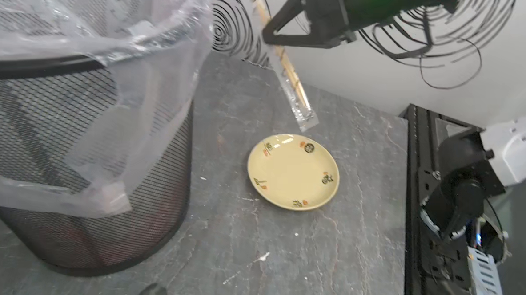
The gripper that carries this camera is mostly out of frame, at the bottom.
Q: In the approach direction, what's the distance between the fingertips and the small pale plate located at column 294, row 175 in mm?
A: approx. 342 mm
Q: Tell me the sideways offset of the small pale plate located at column 294, row 175 relative to the end effector. Give it in mm.
A: left 7 mm
